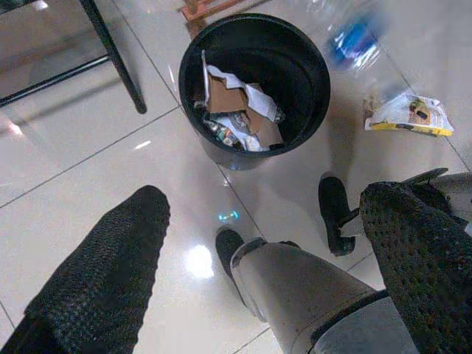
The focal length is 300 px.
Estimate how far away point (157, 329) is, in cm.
63.4
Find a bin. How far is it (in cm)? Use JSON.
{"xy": [256, 47], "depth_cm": 59.3}
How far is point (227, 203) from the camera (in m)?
0.693
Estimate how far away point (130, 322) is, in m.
0.069
